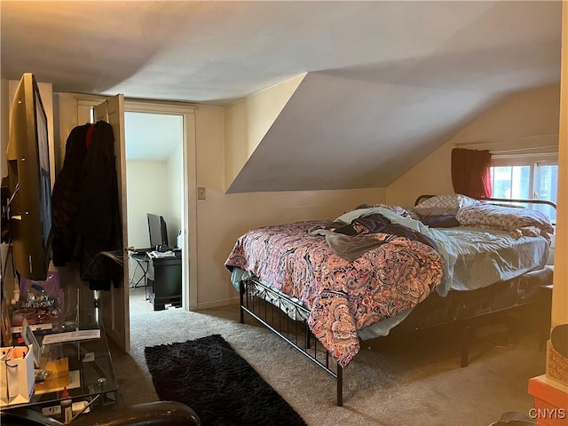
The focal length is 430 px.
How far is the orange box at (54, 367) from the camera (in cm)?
174.9
